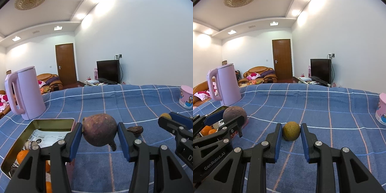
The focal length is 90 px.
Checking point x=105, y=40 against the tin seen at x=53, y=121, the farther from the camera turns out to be point x=105, y=40.
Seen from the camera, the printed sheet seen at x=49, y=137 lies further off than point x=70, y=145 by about 5.5 inches.
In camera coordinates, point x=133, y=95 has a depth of 14.6 inches.
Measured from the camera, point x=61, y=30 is 124.8 inches away.
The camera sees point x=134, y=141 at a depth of 2.8 inches.
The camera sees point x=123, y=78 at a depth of 65.9 inches.
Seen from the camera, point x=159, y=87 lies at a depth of 14.7 inches.
